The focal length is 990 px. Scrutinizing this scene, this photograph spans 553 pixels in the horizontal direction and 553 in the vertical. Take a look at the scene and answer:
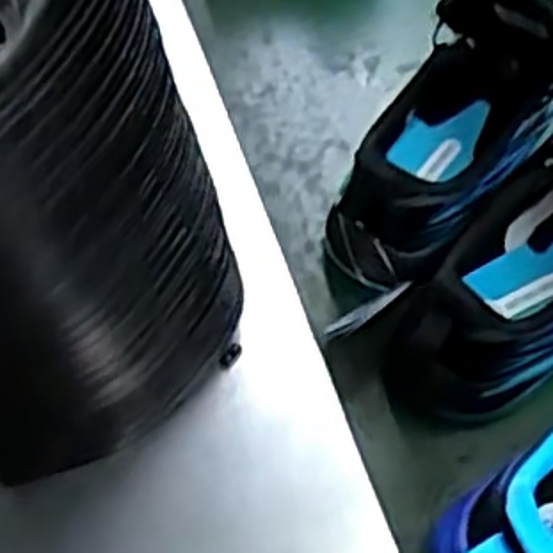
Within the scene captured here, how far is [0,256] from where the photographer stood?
0.331 meters

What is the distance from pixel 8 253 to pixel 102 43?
78 mm

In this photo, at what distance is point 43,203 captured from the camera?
32.2cm

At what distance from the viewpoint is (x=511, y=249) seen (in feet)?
1.713

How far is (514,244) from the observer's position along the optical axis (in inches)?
20.59

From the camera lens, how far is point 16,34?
11.25 inches

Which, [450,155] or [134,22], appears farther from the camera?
[450,155]

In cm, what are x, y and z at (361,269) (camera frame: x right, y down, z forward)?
(4.4, -0.3, 52.4)

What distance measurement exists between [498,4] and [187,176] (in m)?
0.193

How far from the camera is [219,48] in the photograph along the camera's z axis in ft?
2.136

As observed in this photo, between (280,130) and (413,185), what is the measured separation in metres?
0.149

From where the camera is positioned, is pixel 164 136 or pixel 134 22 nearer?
pixel 134 22

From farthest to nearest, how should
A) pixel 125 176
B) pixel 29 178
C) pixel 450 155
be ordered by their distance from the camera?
1. pixel 450 155
2. pixel 125 176
3. pixel 29 178

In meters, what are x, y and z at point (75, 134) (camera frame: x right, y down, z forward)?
(-0.064, -0.045, 0.315)

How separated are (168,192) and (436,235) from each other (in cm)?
18.5

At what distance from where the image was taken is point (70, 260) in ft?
1.164

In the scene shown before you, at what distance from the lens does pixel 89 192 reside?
0.336 meters

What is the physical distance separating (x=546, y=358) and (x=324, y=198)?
0.163m

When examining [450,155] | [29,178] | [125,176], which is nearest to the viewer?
[29,178]

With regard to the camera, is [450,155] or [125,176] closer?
[125,176]

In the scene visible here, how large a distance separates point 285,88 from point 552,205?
0.185 meters

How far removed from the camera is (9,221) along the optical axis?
31.8 cm

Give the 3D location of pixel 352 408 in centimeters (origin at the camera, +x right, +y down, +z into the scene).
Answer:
(3.9, 6.9, 51.7)
